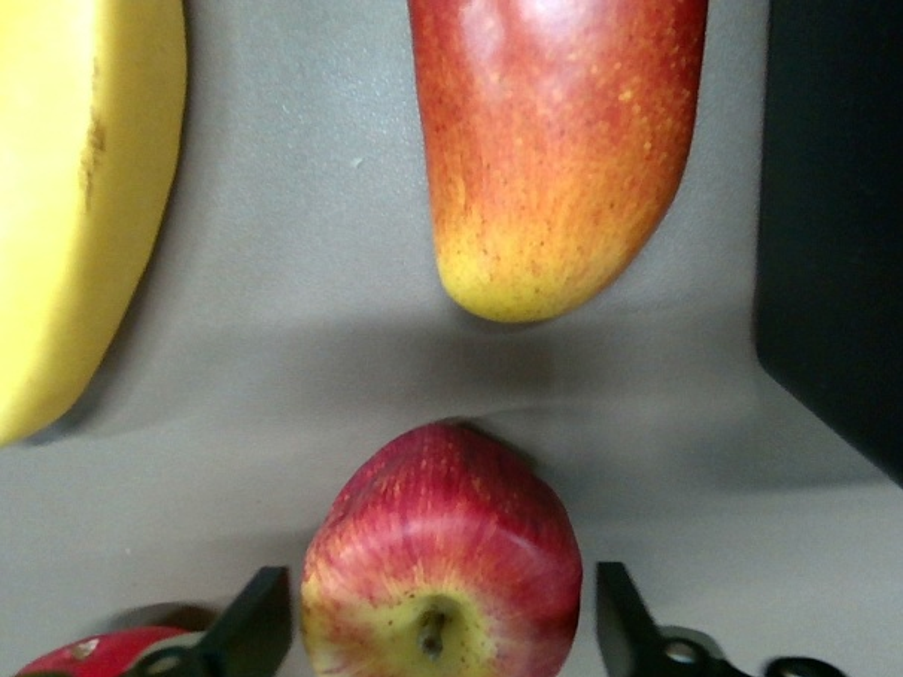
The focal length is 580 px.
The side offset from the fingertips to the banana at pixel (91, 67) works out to 7 cm left.
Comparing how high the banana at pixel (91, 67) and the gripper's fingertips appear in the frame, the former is higher.
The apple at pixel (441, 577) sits 4 cm from the gripper's fingertips.
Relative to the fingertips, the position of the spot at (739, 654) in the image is lower.
